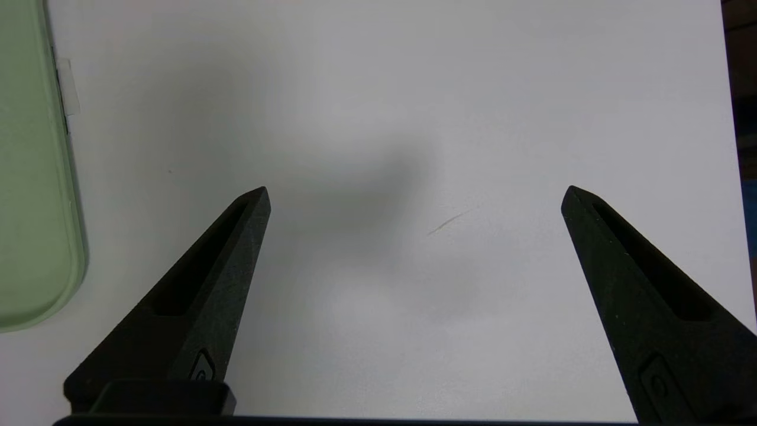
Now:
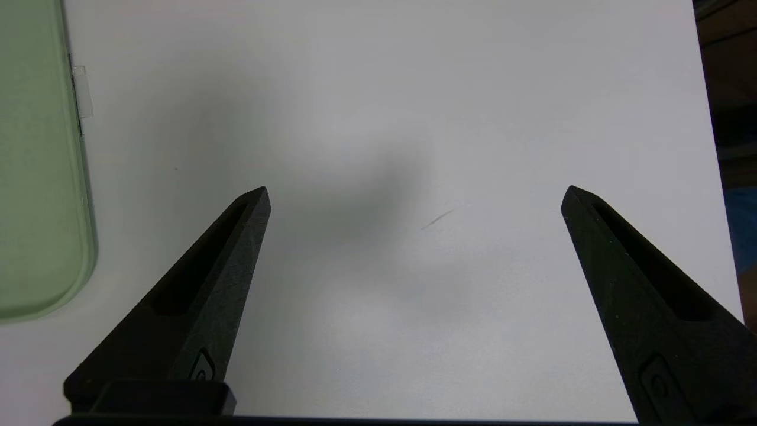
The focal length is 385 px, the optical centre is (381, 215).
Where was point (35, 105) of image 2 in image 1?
[16, 101]
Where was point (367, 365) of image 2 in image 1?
[371, 373]
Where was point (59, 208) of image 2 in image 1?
[46, 212]
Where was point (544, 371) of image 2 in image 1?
[553, 377]
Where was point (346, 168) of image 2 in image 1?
[349, 168]
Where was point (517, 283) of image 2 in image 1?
[526, 287]
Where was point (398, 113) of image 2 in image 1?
[403, 110]
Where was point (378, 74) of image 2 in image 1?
[382, 67]
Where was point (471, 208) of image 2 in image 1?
[480, 210]
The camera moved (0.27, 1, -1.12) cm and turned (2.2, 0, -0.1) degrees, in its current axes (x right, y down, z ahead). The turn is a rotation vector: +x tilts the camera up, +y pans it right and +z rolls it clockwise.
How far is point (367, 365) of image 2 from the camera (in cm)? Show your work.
Same point in image 1: (371, 373)
Lens distortion: small
Without the rotation = (371, 373) rotated by (-2.2, 0, 0.1) degrees = (371, 391)
Parallax in y = 391 - 365 = 26 px
Pixels from centre = 391 - 215 = 176 px
Depth = (focal length * move down - pixels from centre * move ahead) / parallax = (385 * 1 - 176 * (-1.12)) / 26 = (385 - (-197.12)) / 26 = 582.12 / 26 = 22.4 cm
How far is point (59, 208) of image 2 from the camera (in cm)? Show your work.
Same point in image 1: (46, 212)
Lens distortion: small
Without the rotation = (46, 212) rotated by (-2.2, 0, 0.1) degrees = (46, 226)
Parallax in y = 226 - 208 = 18 px
Pixels from centre = 226 - 215 = 11 px
Depth = (focal length * move down - pixels from centre * move ahead) / parallax = (385 * 1 - 11 * (-1.12)) / 18 = (385 - (-12.32)) / 18 = 397.32 / 18 = 22.1 cm
